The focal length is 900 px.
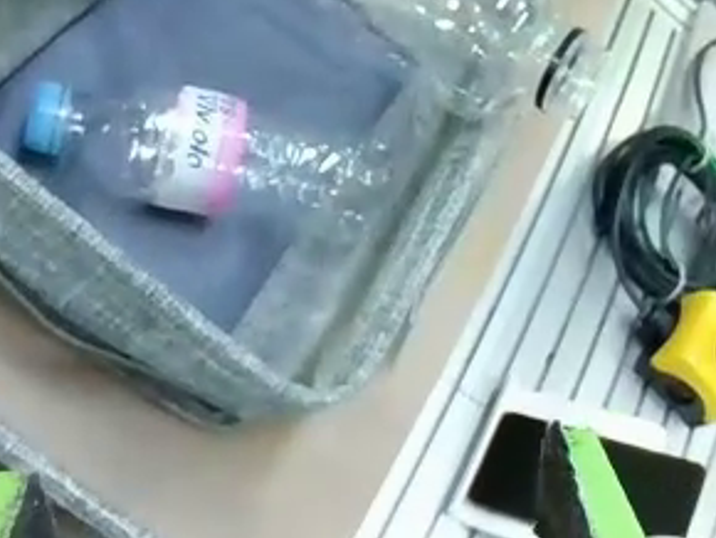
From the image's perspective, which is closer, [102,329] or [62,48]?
[102,329]

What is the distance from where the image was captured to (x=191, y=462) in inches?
15.43

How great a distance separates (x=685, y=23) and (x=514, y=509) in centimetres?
55.8

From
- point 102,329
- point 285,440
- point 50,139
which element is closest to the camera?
point 102,329

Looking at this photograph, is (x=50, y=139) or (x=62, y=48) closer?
(x=50, y=139)

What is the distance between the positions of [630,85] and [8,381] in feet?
2.09

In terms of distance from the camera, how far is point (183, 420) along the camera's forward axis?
1.297 feet

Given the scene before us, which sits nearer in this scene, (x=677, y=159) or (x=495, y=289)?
(x=495, y=289)

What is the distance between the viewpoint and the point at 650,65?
82.5cm

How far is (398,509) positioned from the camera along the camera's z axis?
578mm

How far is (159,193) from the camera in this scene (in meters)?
0.39

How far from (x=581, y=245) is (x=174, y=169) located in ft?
1.38

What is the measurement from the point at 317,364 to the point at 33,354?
0.411 ft

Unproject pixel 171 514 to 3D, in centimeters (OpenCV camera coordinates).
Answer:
(-8.1, 10.9, 38.1)

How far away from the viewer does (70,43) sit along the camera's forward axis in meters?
0.42

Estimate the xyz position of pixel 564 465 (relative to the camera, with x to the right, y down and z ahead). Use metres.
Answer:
(0.033, 0.031, 0.136)

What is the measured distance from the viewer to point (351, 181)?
45.5 cm

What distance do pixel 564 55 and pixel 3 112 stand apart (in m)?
0.26

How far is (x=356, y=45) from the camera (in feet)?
1.61

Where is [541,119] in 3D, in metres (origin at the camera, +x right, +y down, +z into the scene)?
(0.115, -0.091, 0.542)

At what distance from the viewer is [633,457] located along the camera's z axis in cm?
56.5

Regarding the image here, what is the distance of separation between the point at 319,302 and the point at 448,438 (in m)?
0.22

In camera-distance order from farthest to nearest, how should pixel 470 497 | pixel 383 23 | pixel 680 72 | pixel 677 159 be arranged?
pixel 680 72, pixel 677 159, pixel 470 497, pixel 383 23
